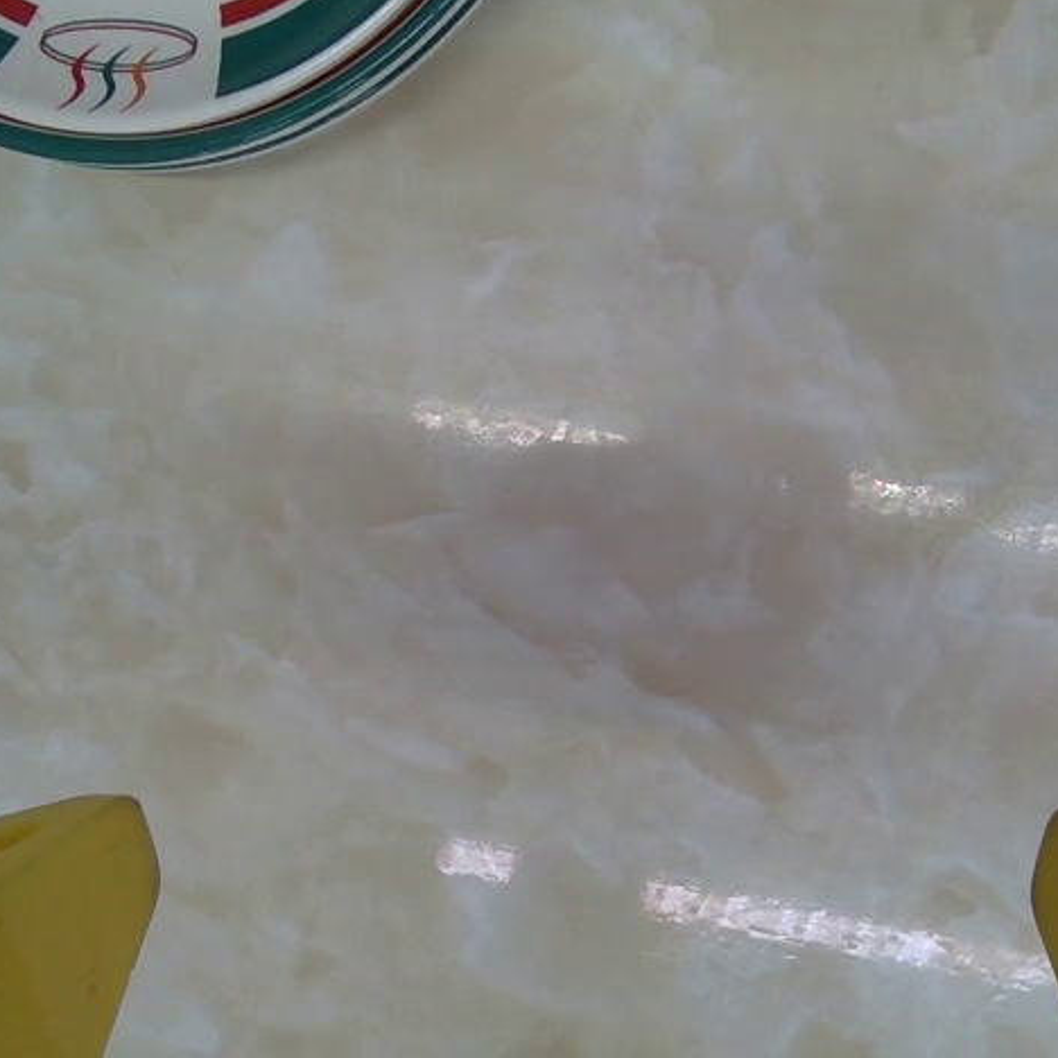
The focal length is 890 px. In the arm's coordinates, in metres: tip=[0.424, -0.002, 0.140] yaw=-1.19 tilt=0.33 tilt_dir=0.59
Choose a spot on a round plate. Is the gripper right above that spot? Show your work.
Round plate: at (150, 64)
Spot straight below the gripper: (629, 595)
Gap right in the picture ≈ -0.103 m
Gap up in the picture ≈ 0.119 m
Picture right, in the arm's axes = (cos(yaw), sin(yaw)) = (cos(-1.19), sin(-1.19)) = (0.372, -0.928)
Picture up, in the arm's axes = (-sin(yaw), cos(yaw)) = (0.928, 0.372)
Move = gap right × picture right + gap up × picture up = -0.103 × (0.372, -0.928) + 0.119 × (0.928, 0.372) = (0.072, 0.140) m
New position = tip + move = (0.424, -0.002) + (0.072, 0.140) = (0.496, 0.138) m
Length of the move = √(0.072² + 0.140²) = 0.157 m
Lined up (within 0.02 m)? 0.157 ≥ 0.02, so no
